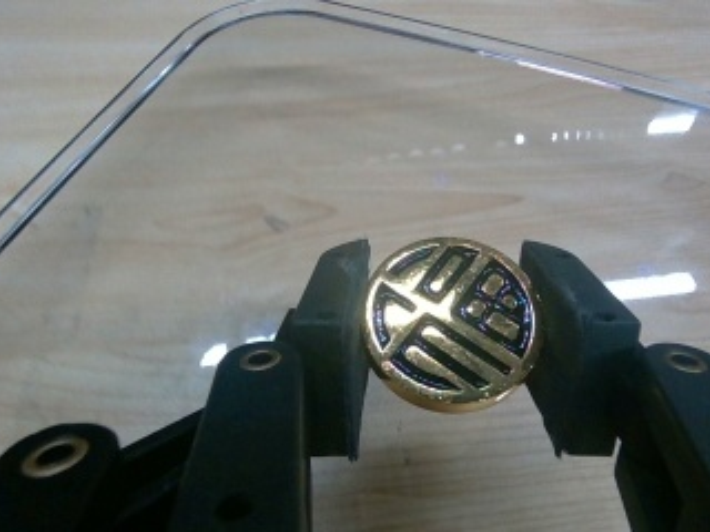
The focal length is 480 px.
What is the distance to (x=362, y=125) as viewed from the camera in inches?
8.22

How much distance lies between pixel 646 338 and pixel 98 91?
0.240 meters

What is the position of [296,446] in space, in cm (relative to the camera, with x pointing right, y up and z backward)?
(-0.7, -2.1, -5.7)

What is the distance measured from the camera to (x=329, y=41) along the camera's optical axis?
0.825 feet

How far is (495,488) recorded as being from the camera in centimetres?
12.1

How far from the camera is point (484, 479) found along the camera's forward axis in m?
0.123

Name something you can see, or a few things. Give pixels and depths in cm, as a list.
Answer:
- lid [262,167]: 19.2 cm
- round gold knob [451,326]: 8.6 cm

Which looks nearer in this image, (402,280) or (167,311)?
(402,280)

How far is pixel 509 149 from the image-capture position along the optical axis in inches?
7.94

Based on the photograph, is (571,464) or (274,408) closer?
(274,408)

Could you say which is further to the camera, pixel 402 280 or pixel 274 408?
pixel 402 280

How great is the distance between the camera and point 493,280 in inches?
3.55

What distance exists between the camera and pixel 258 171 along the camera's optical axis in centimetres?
19.1

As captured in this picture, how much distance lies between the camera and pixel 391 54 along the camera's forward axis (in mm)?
245

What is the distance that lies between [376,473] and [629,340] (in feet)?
0.254

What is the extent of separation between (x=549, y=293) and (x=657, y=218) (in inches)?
5.02

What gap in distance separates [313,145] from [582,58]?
0.527ft

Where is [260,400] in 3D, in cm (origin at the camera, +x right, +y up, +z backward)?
(-1.2, -1.8, -6.5)
